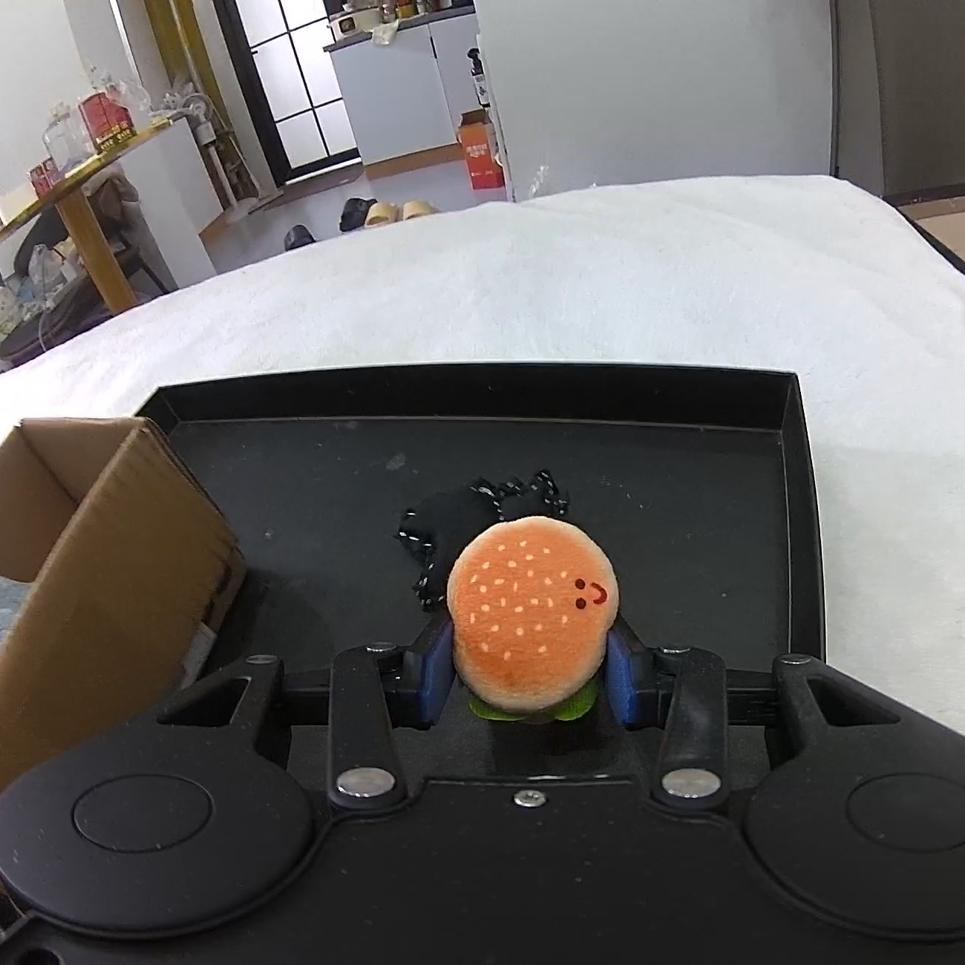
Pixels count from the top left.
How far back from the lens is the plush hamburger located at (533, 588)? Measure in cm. 11 centimeters
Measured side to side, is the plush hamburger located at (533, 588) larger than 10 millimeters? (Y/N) Y
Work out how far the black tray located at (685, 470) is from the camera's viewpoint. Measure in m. 0.21 meters
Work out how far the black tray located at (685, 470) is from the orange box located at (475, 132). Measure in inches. 73 inches
